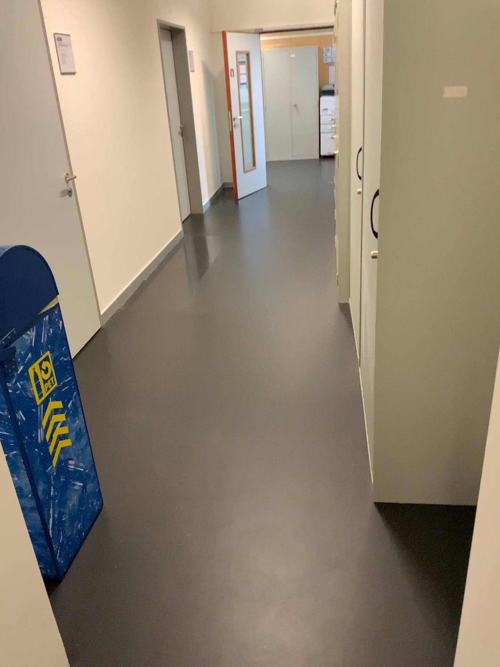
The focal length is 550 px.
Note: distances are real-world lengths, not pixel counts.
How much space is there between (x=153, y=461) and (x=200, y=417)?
1.24 feet

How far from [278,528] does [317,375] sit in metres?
1.15

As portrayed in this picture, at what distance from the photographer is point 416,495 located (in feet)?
6.77

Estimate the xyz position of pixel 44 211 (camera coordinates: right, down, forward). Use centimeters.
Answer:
(-111, -63, 301)

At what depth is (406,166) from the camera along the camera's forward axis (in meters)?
1.59

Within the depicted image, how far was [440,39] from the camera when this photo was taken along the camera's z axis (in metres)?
1.44

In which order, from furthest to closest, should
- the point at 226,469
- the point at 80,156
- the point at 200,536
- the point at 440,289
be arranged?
the point at 80,156, the point at 226,469, the point at 200,536, the point at 440,289

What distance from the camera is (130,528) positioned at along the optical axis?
2.05 metres

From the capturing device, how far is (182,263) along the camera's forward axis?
4996 mm

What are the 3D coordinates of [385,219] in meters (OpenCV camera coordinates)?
(0.42, -0.33, 1.72)

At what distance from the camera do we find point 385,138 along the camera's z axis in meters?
1.56

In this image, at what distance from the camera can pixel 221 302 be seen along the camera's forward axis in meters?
4.08

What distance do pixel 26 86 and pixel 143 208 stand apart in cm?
190

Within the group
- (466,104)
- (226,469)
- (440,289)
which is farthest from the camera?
(226,469)

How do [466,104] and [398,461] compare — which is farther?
[398,461]

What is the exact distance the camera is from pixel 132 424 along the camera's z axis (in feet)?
8.74

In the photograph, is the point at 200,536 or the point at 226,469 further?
the point at 226,469

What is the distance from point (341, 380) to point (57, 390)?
1600 millimetres

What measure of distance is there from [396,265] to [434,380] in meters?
0.43

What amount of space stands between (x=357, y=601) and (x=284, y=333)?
1.99m

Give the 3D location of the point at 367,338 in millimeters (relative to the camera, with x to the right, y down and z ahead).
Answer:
(426, 45, 1990)

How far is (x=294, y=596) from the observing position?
1.73 metres

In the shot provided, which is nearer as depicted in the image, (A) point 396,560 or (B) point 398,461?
(A) point 396,560
